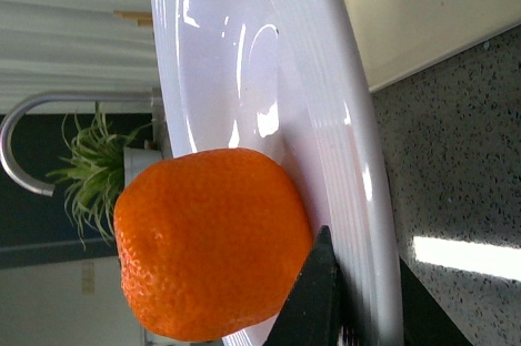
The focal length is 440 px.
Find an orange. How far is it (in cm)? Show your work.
Pixel: (214, 234)
Opposite edges: (121, 265), (308, 222)
Apparent size = sqrt((308 - 121)^2 + (265 - 222)^2) = 192 px
True size: about 5.8 cm
Depth = focal length * true size / apparent size = 440 * 5.8 / 192 = 13.3 cm
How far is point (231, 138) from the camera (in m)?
0.207
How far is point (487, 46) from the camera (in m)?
0.218
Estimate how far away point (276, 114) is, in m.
0.164
